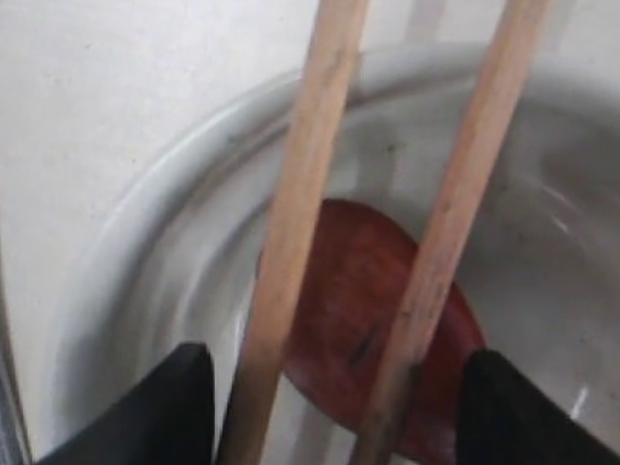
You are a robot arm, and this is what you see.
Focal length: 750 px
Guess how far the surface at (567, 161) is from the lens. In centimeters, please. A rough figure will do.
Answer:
Along the camera's viewing axis, the surface at (567, 161) is 14 cm out.
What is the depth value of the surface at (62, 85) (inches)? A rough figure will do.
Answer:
The camera sees the surface at (62, 85) at a depth of 7 in.
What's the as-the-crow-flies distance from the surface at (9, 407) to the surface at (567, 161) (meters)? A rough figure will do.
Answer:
The distance separating the surface at (9, 407) and the surface at (567, 161) is roughly 0.14 m.
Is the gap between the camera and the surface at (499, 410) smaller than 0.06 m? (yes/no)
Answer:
No.
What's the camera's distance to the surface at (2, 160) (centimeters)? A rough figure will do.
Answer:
The distance from the camera to the surface at (2, 160) is 17 cm.
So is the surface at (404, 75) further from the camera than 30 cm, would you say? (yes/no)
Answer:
No.
